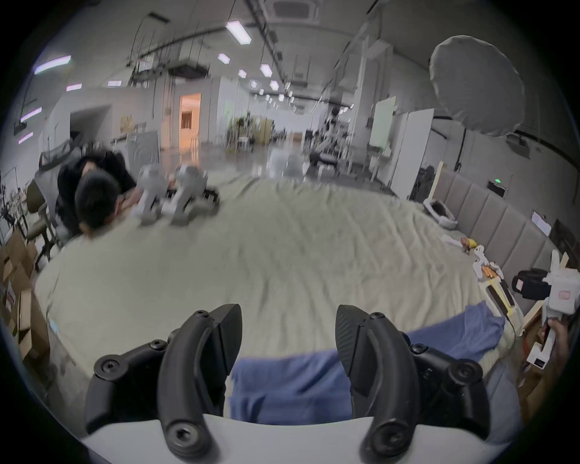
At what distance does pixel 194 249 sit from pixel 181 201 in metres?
0.19

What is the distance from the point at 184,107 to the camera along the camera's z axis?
4.79m

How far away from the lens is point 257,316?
11.12 inches

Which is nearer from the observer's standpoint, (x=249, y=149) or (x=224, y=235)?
(x=224, y=235)

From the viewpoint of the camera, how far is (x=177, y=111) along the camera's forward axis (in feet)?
15.24

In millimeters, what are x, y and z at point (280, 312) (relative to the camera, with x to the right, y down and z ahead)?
(-17, 146, 296)

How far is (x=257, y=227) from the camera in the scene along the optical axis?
525 millimetres

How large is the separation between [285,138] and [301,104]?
1.57 meters

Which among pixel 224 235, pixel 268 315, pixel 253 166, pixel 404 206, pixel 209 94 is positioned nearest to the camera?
pixel 268 315

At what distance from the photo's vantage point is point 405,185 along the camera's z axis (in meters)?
2.60

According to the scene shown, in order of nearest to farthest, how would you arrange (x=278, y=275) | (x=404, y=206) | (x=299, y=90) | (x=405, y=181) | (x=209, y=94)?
(x=278, y=275)
(x=404, y=206)
(x=405, y=181)
(x=209, y=94)
(x=299, y=90)

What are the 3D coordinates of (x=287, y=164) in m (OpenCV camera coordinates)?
(-0.068, -1.721, 4.066)

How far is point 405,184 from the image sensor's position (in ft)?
8.52

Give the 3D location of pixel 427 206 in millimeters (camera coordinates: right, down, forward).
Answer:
(930, -182, 905)

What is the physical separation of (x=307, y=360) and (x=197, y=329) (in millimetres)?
231

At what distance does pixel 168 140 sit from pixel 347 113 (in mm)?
7189

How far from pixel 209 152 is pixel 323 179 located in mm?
3826

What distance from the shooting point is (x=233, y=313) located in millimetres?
98

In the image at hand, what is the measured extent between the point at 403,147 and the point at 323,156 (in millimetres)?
1823

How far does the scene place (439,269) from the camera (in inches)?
17.75

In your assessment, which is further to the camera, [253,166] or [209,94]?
[209,94]

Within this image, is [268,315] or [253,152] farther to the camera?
[253,152]

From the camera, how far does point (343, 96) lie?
17.170 ft
